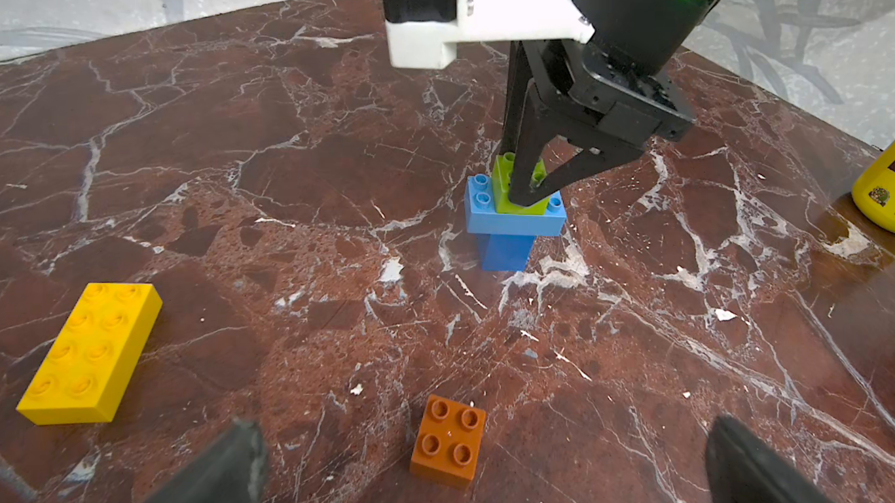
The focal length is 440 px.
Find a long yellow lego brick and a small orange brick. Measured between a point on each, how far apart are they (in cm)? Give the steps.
Long yellow lego brick: pixel (83, 375), depth: about 21.3 cm
Small orange brick: pixel (450, 432), depth: about 22.6 cm
Difference in the image plane: about 18.0 cm
Depth difference = 22.6 - 21.3 = 1.3 cm
Total distance = sqrt(difference in the image plane^2 + depth difference^2) = sqrt(18.0^2 + 1.3^2) = 18.0 cm
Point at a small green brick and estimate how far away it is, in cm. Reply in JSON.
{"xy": [497, 187], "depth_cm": 28.2}
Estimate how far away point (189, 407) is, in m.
0.23
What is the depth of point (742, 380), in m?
0.30
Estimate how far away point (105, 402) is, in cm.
21.4
